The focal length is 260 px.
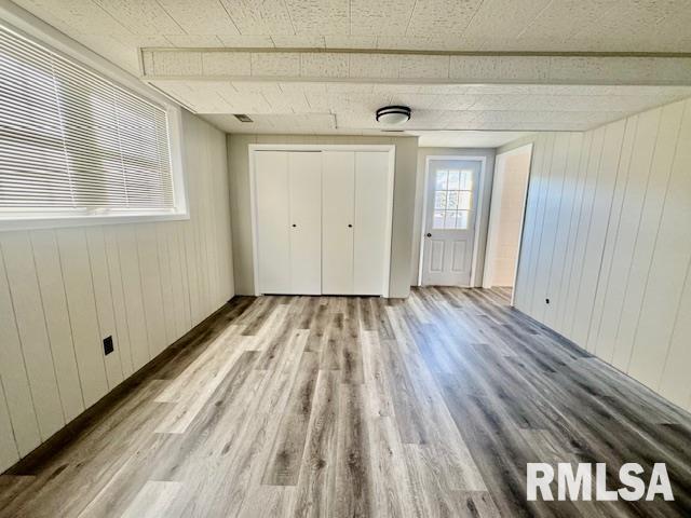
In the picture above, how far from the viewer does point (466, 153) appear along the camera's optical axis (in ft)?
13.7

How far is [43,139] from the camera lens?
1.40 m

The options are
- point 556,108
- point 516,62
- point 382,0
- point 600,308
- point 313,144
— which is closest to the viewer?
point 382,0

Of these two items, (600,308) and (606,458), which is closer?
(606,458)

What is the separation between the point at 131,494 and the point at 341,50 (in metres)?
2.61

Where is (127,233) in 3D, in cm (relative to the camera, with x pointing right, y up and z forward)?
(-163, 19, 193)

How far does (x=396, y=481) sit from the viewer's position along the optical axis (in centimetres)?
125

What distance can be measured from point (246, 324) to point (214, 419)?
1.44m

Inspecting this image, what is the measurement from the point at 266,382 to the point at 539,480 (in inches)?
68.1

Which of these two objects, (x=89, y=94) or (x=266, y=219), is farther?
(x=266, y=219)

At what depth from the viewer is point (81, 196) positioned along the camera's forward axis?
5.31ft

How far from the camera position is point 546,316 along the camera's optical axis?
3.00 meters

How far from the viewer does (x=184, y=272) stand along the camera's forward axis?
2.62m

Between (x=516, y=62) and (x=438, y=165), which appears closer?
(x=516, y=62)

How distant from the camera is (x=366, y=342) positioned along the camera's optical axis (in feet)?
8.58

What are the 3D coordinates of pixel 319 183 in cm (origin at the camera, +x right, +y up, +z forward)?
(-38, 107, 367)

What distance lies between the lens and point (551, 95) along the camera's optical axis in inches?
70.2

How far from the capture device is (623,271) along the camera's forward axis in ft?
7.16

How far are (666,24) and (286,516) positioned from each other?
2.98 m

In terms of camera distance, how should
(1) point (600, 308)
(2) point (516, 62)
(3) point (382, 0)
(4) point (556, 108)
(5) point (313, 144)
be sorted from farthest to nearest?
(5) point (313, 144)
(1) point (600, 308)
(4) point (556, 108)
(2) point (516, 62)
(3) point (382, 0)

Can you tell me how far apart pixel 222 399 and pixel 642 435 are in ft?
8.74

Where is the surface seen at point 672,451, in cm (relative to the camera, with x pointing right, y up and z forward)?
(184, -109, 145)

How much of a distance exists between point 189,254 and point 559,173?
163 inches
